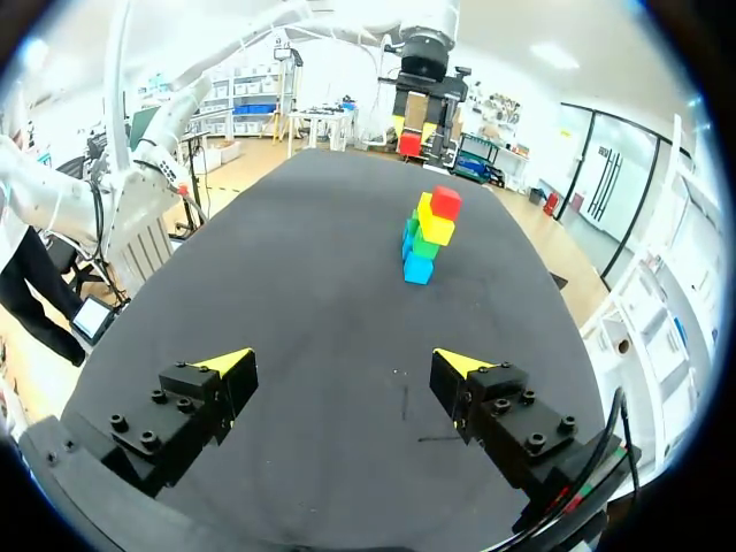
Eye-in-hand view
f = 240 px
Operator: Is the separation between the point at 335,145 and the camera under 1 m?
[A] No [B] Yes
Robot: A
Operator: Report the depth value at the point at 491,140.
[A] 3.56 m [B] 2.11 m
Robot: A
Operator: The point at 354,201 and the point at 499,154: which of them is farther from the lens?
[A] the point at 354,201 [B] the point at 499,154
Robot: B
Operator: Is it more than 0.47 m from the camera to the point at 205,344?
[A] No [B] Yes
Robot: A
Operator: Measured from the camera, is the point at 468,78 farther than the point at 217,252?
[A] No [B] Yes
Robot: B
